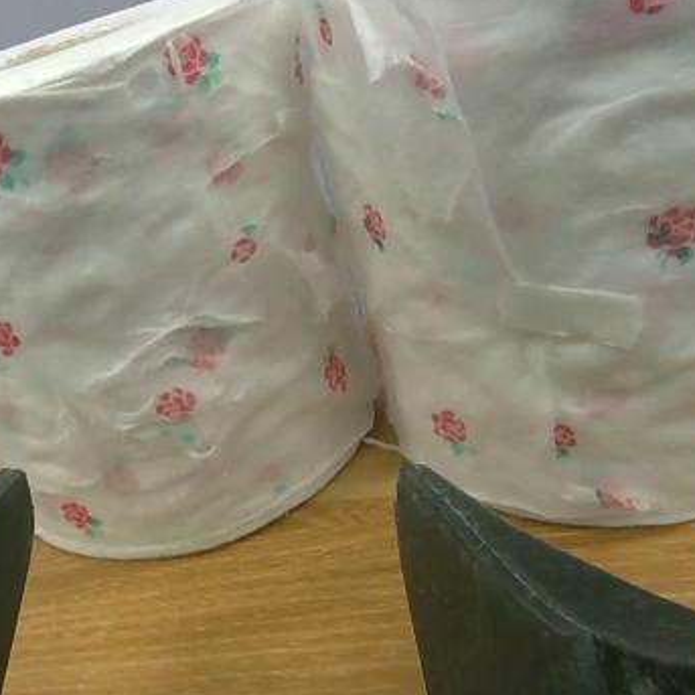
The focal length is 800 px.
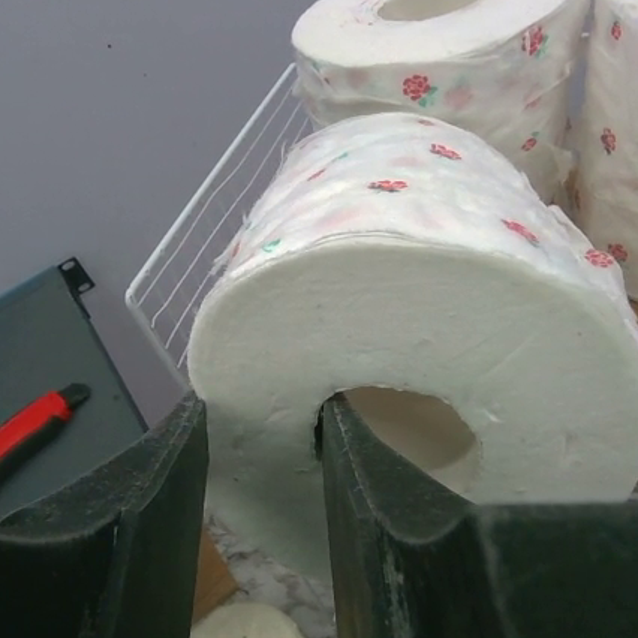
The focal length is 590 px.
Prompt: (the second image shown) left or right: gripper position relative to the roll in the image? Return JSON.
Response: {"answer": "left"}

